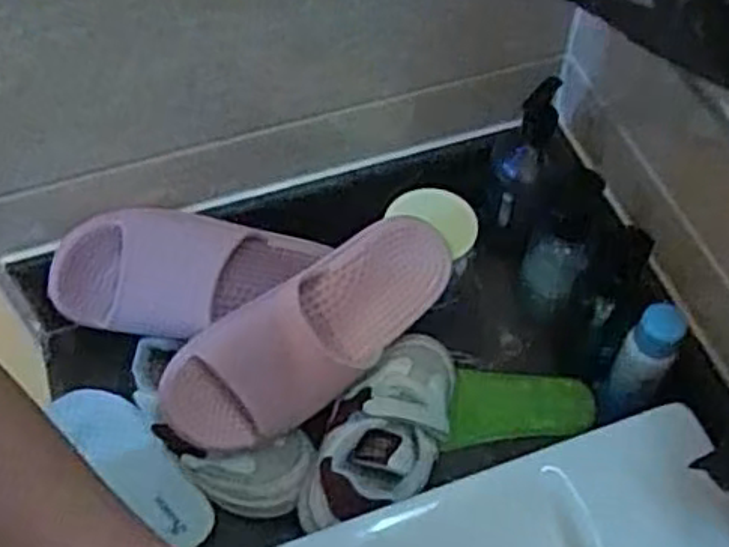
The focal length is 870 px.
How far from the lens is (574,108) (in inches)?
28.31

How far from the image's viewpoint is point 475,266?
802mm

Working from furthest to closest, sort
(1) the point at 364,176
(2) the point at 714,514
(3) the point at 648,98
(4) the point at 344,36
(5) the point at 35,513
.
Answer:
(1) the point at 364,176, (3) the point at 648,98, (4) the point at 344,36, (2) the point at 714,514, (5) the point at 35,513

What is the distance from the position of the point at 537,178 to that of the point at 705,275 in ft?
0.543

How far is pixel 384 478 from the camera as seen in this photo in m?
0.647

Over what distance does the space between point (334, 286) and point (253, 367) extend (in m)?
0.092

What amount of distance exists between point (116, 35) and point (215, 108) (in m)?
0.097

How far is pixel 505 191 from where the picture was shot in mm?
739

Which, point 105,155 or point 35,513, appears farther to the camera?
point 105,155

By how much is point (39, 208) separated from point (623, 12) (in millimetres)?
459

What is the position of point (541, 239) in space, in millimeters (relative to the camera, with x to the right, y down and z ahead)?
(149, -28, 727)

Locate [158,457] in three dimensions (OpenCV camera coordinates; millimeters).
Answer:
(-172, 154, 737)

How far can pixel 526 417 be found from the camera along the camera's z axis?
28.73 inches

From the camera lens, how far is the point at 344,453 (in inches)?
25.26

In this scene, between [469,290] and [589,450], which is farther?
[469,290]

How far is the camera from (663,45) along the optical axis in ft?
1.444

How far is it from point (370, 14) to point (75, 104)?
21.3 cm

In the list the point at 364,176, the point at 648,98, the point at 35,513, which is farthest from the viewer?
the point at 364,176

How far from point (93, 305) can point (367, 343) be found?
216 mm

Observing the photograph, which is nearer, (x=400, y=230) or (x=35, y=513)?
(x=35, y=513)

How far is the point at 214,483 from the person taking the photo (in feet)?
2.227

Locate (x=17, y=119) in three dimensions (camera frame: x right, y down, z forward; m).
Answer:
(-0.238, -0.106, 0.612)

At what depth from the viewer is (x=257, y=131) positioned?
68.6 cm
